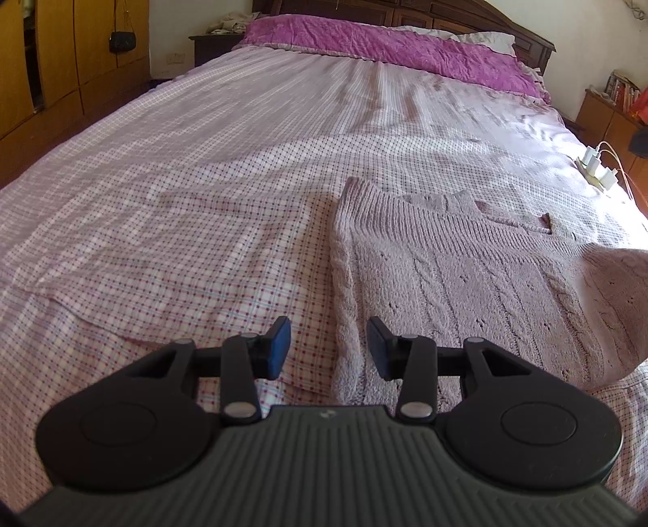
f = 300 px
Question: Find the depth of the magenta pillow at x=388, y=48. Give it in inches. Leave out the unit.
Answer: 45.7

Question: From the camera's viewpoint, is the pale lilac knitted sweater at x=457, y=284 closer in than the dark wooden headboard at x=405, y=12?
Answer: Yes

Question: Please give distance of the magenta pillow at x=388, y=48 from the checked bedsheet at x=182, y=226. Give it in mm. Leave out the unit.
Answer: 1349

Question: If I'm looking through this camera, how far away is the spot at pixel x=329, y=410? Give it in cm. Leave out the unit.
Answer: 6.1

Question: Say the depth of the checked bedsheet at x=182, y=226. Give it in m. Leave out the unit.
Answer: 0.264

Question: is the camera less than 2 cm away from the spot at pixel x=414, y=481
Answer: No

